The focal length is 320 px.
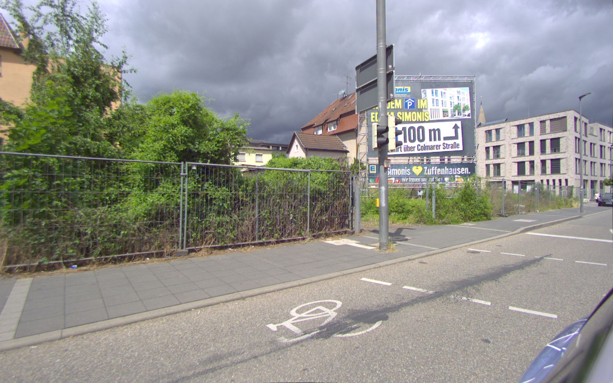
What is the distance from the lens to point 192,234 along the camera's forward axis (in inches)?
277

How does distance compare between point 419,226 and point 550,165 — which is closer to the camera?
point 419,226

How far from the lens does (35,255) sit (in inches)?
215

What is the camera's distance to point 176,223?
23.3ft

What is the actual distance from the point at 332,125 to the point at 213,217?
34.8 meters

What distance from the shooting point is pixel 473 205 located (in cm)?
1444

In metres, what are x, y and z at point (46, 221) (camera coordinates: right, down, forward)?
(-4.40, 0.55, 5.45)

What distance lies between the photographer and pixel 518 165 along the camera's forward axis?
5855 cm

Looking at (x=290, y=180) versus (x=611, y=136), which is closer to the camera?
(x=290, y=180)

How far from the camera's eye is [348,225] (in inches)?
409

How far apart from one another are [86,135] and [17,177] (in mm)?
2084

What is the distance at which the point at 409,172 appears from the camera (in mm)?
17261

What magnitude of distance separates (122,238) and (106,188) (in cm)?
211

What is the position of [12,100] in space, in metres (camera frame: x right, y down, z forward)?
(-6.53, -1.90, 7.14)

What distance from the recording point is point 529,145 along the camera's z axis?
56775 mm

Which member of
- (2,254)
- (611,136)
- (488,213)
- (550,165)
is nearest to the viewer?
(2,254)

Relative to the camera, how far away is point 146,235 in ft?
21.2

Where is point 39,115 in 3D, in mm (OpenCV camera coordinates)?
(-4823, -1285, 5819)

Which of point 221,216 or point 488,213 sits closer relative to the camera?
point 221,216

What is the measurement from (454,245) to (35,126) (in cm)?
950

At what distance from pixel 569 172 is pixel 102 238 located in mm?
65771

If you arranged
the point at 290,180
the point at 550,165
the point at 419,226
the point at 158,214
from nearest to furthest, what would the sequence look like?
the point at 158,214
the point at 290,180
the point at 419,226
the point at 550,165

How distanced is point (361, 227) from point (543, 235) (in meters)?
5.86
